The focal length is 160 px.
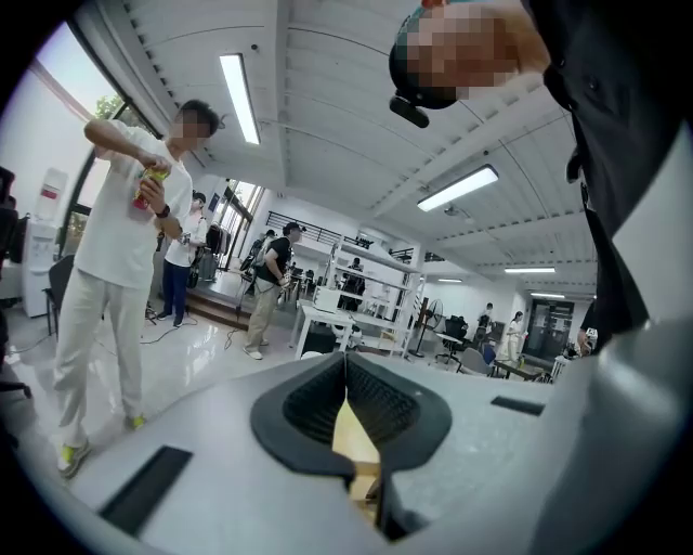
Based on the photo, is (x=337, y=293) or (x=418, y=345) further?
(x=418, y=345)

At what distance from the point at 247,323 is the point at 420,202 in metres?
3.30

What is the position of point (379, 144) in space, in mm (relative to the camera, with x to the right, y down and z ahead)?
(461, -1625, 1699)

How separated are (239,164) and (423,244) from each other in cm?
458.2

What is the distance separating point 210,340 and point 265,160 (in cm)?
303.5

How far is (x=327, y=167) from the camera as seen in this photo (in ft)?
7.91

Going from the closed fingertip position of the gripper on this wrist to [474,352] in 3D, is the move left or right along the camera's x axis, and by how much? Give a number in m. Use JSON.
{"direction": "right", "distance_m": 1.706}

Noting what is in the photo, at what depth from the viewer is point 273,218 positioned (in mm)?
5198

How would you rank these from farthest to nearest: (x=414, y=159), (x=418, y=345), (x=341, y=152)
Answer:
(x=418, y=345) → (x=341, y=152) → (x=414, y=159)

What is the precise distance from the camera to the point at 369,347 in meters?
2.11

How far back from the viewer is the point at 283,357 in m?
1.97

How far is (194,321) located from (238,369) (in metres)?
1.27

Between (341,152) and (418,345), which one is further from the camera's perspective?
(418,345)

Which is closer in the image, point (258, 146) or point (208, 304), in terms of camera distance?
point (258, 146)

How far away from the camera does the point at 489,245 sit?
3003 mm

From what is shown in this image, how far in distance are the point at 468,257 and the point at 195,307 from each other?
6447mm

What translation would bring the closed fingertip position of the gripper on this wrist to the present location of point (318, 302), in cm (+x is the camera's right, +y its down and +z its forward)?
(-29.9, 29.5, 186.4)

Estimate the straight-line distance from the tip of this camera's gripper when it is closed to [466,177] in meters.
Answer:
2.10

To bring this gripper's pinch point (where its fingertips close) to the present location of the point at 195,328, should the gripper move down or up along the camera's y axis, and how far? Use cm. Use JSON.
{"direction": "down", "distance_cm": 69.0}

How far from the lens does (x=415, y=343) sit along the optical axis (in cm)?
398.4

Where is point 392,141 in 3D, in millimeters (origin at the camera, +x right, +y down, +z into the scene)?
(596, -1593, 1589)

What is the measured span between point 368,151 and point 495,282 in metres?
5.10

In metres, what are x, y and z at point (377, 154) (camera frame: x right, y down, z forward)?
(0.466, -1.613, 1.878)

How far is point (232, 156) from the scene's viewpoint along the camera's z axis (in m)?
2.37

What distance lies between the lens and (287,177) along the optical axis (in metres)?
2.75

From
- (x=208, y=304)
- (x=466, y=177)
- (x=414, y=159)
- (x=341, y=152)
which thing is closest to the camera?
(x=466, y=177)

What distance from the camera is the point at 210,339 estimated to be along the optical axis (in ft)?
5.47
